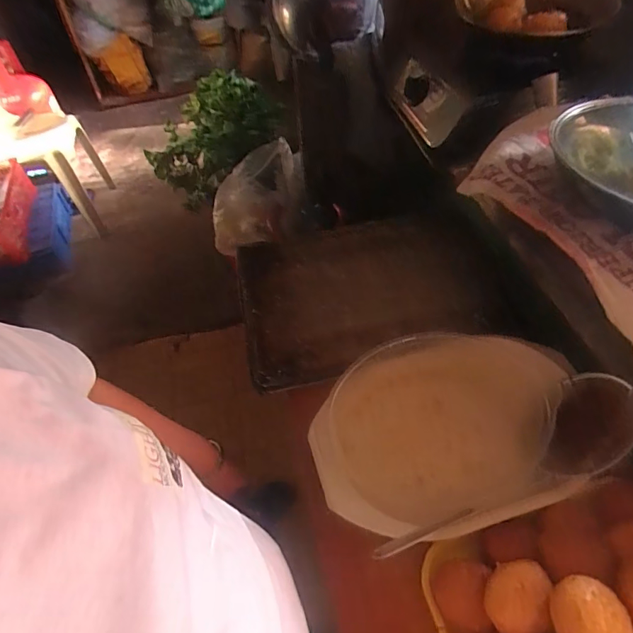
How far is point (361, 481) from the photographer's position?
560 millimetres

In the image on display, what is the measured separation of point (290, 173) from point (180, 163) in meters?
0.538

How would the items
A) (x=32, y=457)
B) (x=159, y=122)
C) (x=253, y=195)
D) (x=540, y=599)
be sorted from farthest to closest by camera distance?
1. (x=159, y=122)
2. (x=253, y=195)
3. (x=540, y=599)
4. (x=32, y=457)

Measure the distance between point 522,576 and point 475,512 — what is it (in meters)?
0.081

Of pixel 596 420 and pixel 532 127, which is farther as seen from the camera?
pixel 532 127

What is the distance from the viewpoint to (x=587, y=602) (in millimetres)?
396

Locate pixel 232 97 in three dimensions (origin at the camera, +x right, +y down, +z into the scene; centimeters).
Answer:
(-34.2, -89.2, 183.8)

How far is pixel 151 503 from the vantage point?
0.263 m

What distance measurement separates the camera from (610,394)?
0.570 m

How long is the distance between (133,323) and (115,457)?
215.6 cm

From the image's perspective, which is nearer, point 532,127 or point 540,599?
point 540,599

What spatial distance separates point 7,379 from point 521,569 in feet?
1.575

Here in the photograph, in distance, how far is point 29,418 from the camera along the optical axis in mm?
237

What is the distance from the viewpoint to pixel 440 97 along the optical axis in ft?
2.758

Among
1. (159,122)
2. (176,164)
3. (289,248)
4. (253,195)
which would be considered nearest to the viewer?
(289,248)

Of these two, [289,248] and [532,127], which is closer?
[532,127]

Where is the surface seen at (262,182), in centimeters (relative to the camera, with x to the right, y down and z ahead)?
(-18.7, -46.4, 156.2)

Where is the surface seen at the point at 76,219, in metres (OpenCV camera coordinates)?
(-1.082, -0.436, 2.038)

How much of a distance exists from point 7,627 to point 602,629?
0.441 m

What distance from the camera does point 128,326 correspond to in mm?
2269

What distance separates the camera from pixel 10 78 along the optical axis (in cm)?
205.1

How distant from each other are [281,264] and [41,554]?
72.6 cm

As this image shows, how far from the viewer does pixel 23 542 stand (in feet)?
0.675
